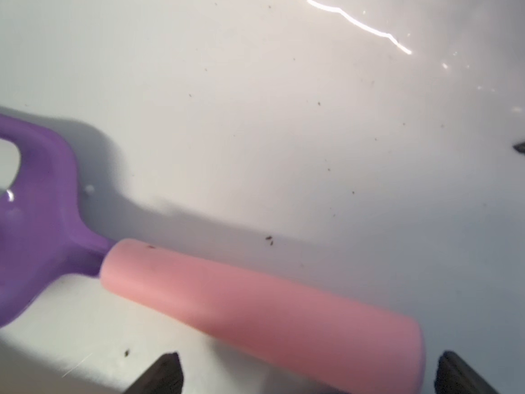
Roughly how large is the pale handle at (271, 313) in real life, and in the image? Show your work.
Real size ≈ 10.2 cm
Edges: (108, 252), (423, 371)
Size in the image = sqrt((423 - 108)^2 + (371 - 252)^2) = 337 px
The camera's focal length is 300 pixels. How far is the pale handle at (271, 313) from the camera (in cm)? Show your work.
Depth = focal length * real size / size in the image = 300 * 10.2 / 337 = 9.1 cm
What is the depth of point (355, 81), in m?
0.118
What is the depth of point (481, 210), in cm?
11.2
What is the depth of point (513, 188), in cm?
11.2
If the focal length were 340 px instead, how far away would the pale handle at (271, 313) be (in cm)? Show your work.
Depth = focal length * real size / size in the image = 340 * 10.2 / 337 = 10.3 cm
